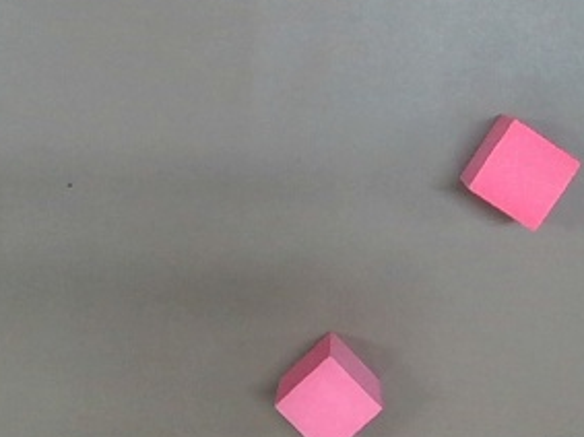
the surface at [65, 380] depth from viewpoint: 69.2 cm.
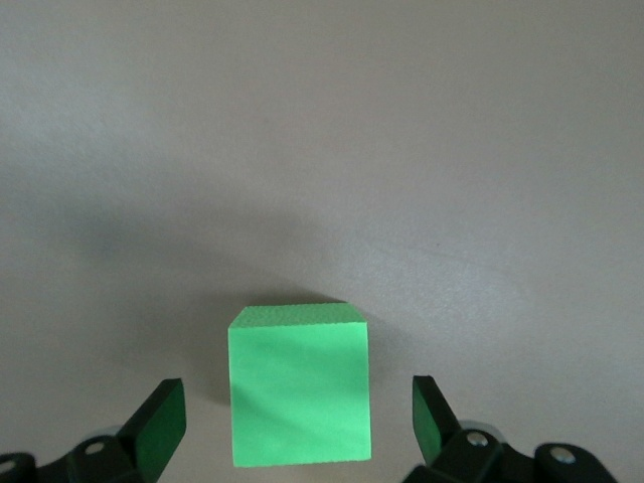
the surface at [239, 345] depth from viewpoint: 16.7 cm.
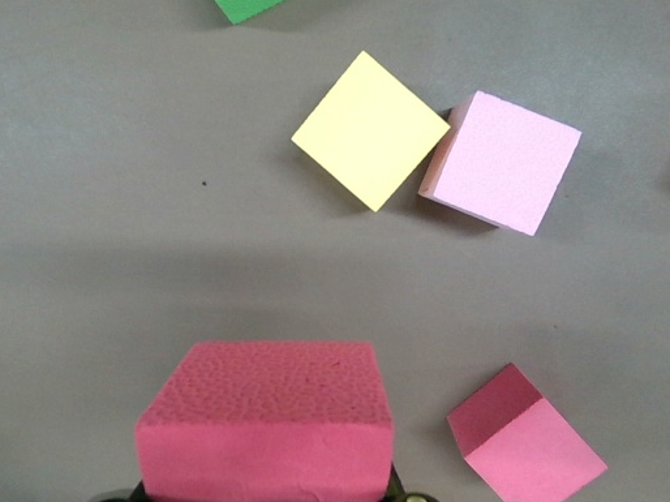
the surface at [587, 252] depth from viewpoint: 33.6 cm.
